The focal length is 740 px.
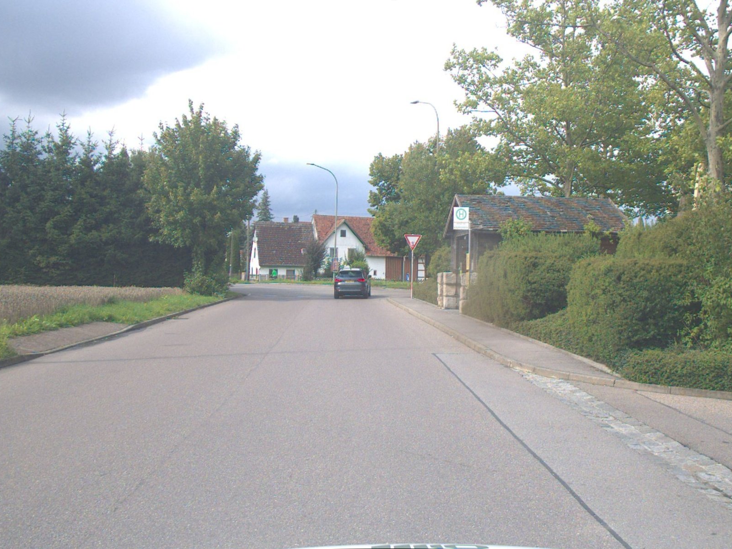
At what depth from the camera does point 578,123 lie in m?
29.6

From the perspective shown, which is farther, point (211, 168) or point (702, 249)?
point (211, 168)

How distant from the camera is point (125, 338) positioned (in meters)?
17.3

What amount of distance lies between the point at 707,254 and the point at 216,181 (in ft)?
101

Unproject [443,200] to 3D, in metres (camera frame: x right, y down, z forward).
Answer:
(3.69, -3.36, 34.96)

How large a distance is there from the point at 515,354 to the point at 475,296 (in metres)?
8.85

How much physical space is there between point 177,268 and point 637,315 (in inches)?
1382

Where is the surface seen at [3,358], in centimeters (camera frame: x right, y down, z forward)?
(-575, 127, 1195)

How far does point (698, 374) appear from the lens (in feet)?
30.0

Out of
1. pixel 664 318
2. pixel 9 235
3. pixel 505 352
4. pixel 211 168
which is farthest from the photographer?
pixel 9 235

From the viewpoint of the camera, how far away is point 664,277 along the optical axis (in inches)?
394

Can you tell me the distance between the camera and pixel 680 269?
1006 centimetres

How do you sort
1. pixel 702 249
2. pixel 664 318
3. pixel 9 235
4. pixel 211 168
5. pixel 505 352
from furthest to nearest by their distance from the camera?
pixel 9 235 > pixel 211 168 > pixel 505 352 > pixel 664 318 > pixel 702 249

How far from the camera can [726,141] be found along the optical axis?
17.1m

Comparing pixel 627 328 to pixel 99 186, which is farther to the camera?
pixel 99 186

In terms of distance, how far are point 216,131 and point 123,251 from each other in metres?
8.99

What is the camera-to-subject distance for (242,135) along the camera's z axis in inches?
1595

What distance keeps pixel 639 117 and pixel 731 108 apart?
8.17 meters

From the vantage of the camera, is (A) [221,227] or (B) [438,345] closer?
(B) [438,345]

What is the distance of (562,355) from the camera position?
486 inches

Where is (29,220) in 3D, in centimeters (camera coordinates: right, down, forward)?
(-1780, -272, 3970)

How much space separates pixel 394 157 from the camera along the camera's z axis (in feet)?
179

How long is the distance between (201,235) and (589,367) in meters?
28.7
